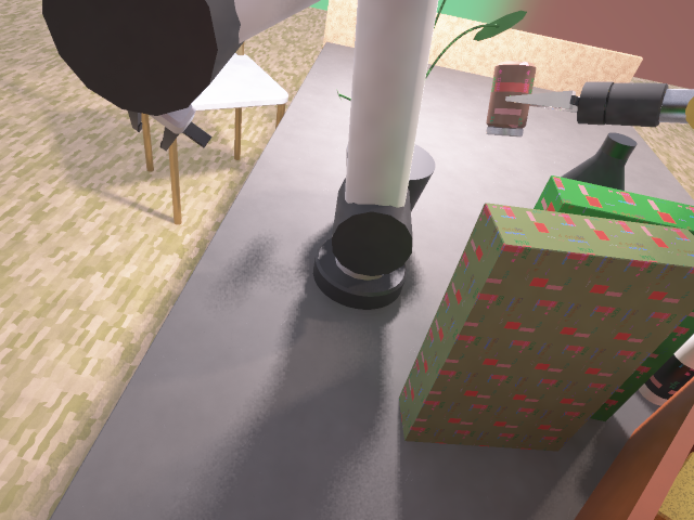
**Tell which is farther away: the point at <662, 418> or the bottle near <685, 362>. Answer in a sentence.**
I think the bottle near <685, 362>.

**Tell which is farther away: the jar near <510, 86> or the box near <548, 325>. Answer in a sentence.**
I think the jar.

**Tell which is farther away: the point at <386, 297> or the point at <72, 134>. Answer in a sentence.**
I think the point at <72, 134>.

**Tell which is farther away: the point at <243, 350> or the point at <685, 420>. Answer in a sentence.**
I think the point at <243, 350>.

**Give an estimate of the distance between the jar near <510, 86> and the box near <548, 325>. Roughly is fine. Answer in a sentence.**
I get 56cm.

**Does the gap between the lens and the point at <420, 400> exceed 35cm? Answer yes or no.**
yes

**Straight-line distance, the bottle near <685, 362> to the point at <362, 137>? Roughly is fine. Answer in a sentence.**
That's roughly 49cm.

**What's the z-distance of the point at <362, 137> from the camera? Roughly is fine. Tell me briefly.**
About 55cm.

